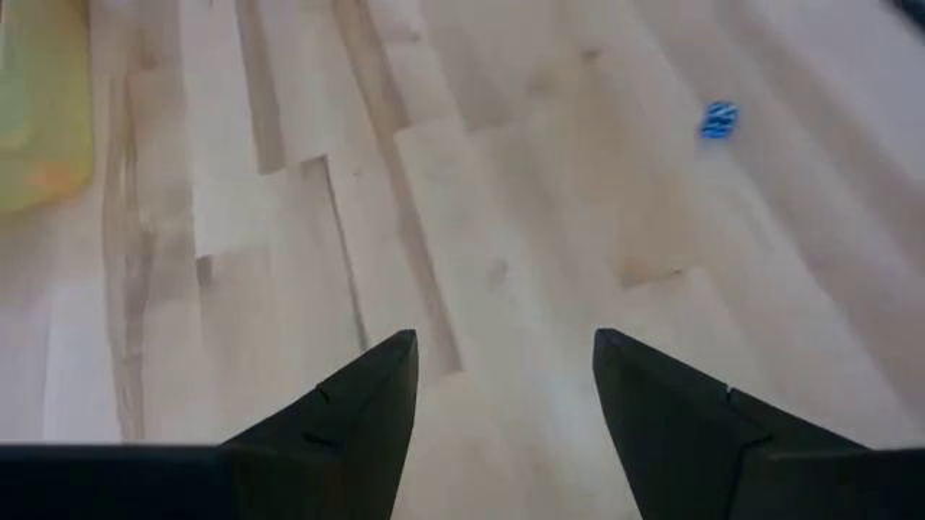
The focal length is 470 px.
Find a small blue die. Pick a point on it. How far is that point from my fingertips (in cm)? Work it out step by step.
Where the fingertips would meet: at (509, 346), depth ≈ 11.0 cm
Small blue die: at (720, 117), depth ≈ 25.8 cm
Ahead = object depth - fingertip depth = 25.8 - 11.0 = 14.8 cm
Right of the fingertips ≈ 13.1 cm
Down from the fingertips ≈ -10.1 cm
Total distance = sqrt(ahead^2 + right^2 + down^2) = sqrt(14.8^2 + 13.1^2 + (-10.1)^2) = 22.2 cm
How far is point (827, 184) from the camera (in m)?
0.246
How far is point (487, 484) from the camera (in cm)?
20.7
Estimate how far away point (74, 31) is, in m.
0.341
